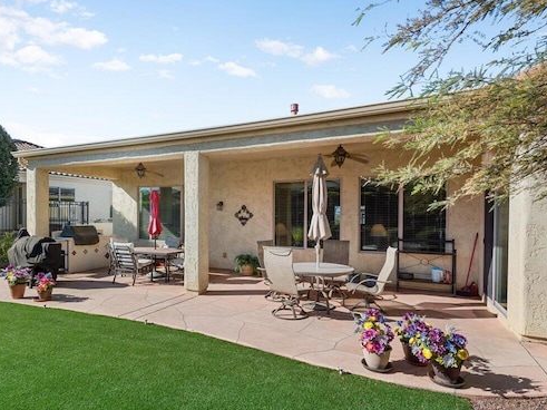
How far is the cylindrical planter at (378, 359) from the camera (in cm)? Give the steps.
Edge pixels: (362, 359), (390, 359)
Real size ≈ 30.2 cm
Apparent size = 390 − 362 = 28 px
Focal length ≈ 350 px
Depth = focal length × real size / apparent size = 350 × 30.2 / 28 = 377.5 cm
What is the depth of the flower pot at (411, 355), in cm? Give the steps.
Edge pixels: (400, 341), (426, 366)
Real size ≈ 41.8 cm
Apparent size = √((426 − 400)² + (366 − 341)²) = 36 px
Depth = focal length × real size / apparent size = 350 × 41.8 / 36 = 406.4 cm
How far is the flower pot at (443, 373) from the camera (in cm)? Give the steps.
Edge pixels: (428, 373), (463, 379)
Real size ≈ 36.5 cm
Apparent size = √((463 − 428)² + (379 − 373)²) = 36 px
Depth = focal length × real size / apparent size = 350 × 36.5 / 36 = 354.9 cm
